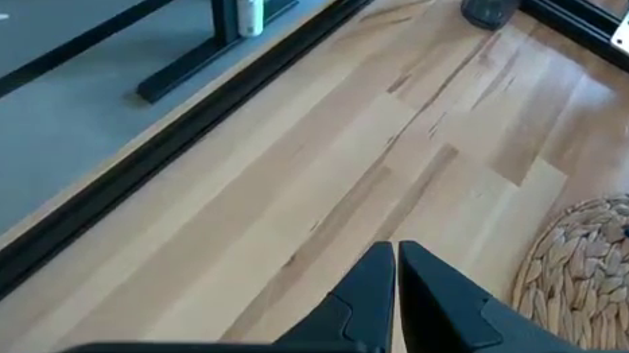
The estimated depth of the point at (58, 171) from the camera is 1.36 meters.
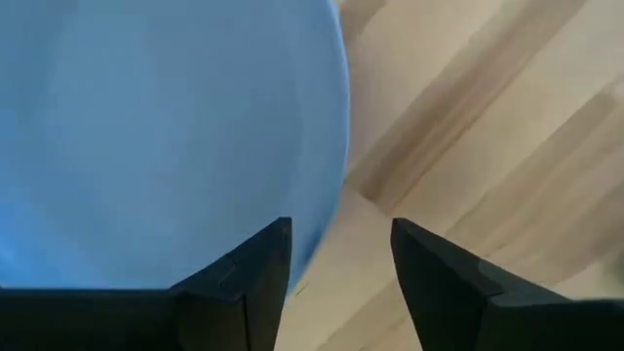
The estimated depth of the point at (178, 154) from the camera is 0.14 meters.
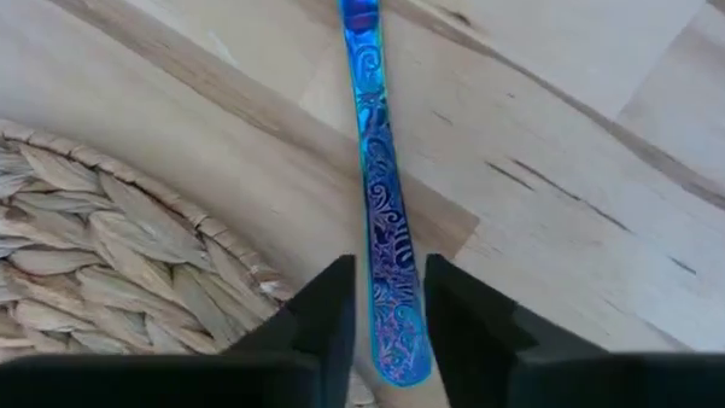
The estimated depth of the point at (503, 262) from the camera is 0.12 meters.
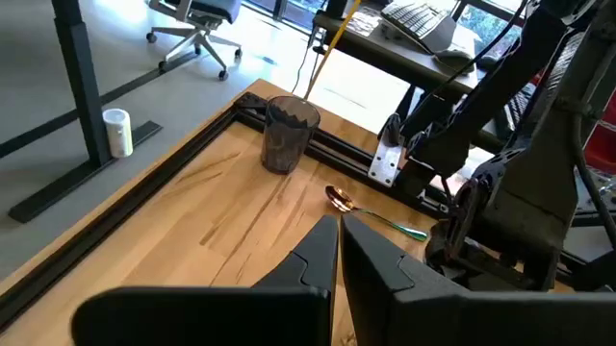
The estimated depth of the point at (189, 157) from the camera is 0.51 meters.
